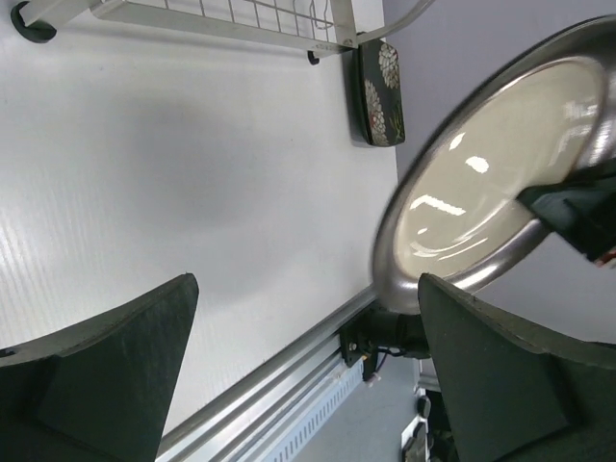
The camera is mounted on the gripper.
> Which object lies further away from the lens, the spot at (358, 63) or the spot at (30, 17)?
The spot at (358, 63)
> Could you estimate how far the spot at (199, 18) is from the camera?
Around 27.8 cm
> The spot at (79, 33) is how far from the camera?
Around 26.9 cm
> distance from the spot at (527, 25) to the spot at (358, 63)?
Around 39.7 cm
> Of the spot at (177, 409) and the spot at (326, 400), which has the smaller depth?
The spot at (177, 409)
